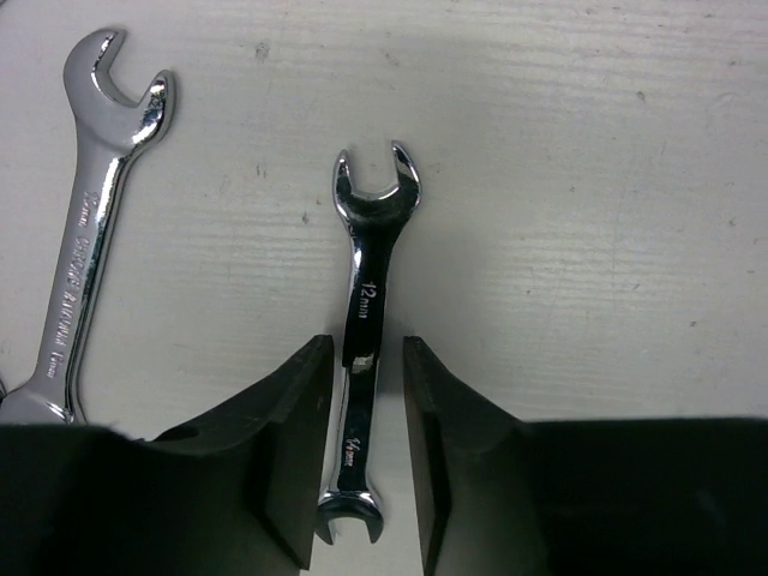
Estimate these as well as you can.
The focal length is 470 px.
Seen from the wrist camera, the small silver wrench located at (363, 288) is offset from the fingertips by 0.1 cm left.
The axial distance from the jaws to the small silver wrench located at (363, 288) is 0.6 cm.
